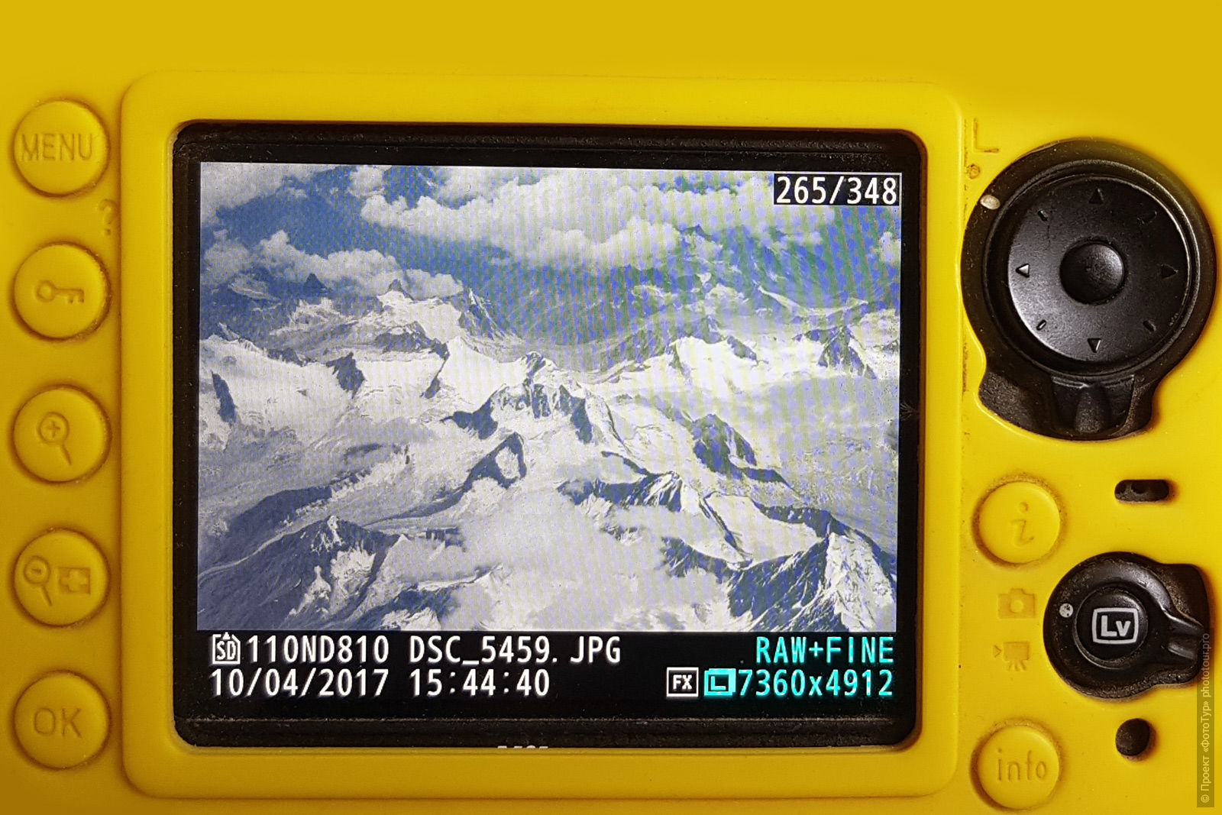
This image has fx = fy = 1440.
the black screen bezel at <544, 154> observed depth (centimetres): 13.3
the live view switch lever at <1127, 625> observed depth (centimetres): 13.3
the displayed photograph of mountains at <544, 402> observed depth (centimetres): 13.4
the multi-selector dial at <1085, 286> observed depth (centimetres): 13.2
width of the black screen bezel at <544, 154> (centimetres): 6.9
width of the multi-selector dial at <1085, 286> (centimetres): 2.3
